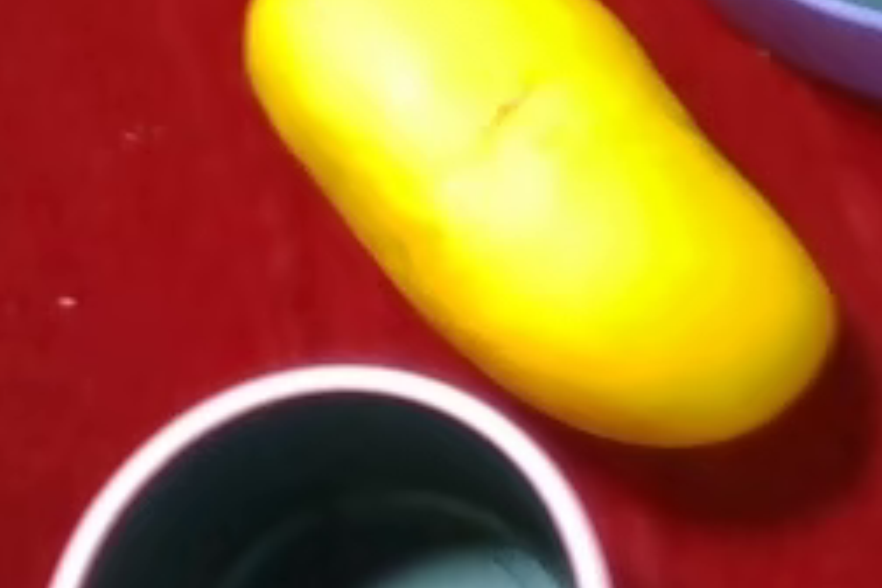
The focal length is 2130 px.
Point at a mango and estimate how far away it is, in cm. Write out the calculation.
Location: (474, 110)
Endpoints: (400, 286), (655, 78)
Apparent size = sqrt((655 - 400)**2 + (286 - 78)**2) = 329 px
True size ~ 5.7 cm
Distance from the camera = focal length * true size / apparent size = 2130 * 5.7 / 329 = 36.9 cm
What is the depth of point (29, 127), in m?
0.428
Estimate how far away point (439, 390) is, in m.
0.336
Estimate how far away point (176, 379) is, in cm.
40.0
